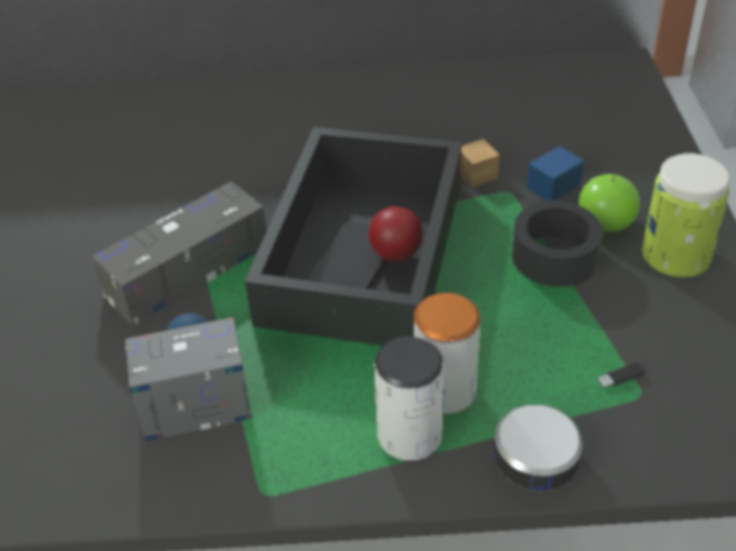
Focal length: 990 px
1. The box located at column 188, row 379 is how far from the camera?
~100 cm.
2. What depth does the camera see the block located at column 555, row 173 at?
~128 cm.
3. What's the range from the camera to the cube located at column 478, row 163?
~131 cm.
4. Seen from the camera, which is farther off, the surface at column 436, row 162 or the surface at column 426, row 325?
The surface at column 436, row 162.
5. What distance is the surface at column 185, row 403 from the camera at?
~102 cm.
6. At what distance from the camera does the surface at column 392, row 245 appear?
~118 cm.
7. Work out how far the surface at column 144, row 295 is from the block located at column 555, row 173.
~54 cm.
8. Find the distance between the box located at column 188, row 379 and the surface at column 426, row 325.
~25 cm.
